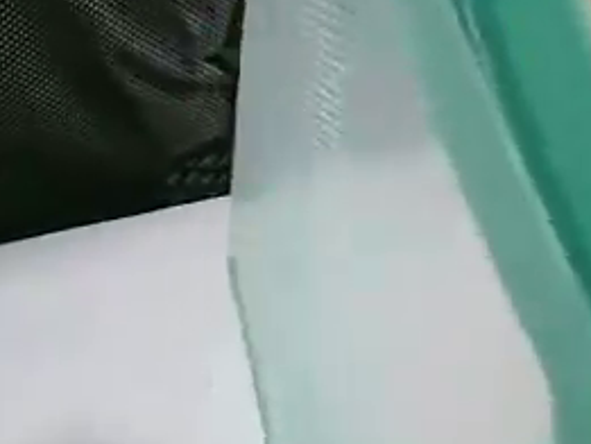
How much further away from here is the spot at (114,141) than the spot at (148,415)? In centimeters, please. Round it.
roughly 19 cm
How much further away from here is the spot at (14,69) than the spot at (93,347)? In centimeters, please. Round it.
roughly 11 cm
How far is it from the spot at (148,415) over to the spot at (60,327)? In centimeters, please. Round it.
roughly 8 cm
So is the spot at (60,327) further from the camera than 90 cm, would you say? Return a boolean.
false
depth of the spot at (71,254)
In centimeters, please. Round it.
roughly 51 cm
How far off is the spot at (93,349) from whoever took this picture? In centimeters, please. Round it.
roughly 45 cm
